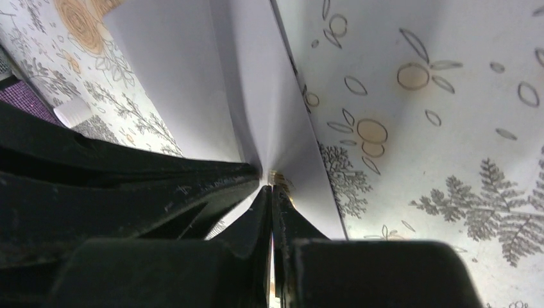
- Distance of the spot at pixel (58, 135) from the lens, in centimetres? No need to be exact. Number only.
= 8
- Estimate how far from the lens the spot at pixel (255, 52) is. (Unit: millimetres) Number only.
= 104
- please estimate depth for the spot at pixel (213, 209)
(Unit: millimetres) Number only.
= 128
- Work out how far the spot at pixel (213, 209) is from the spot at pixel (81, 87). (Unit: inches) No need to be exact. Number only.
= 7
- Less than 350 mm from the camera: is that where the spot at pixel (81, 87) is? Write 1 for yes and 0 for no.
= 1
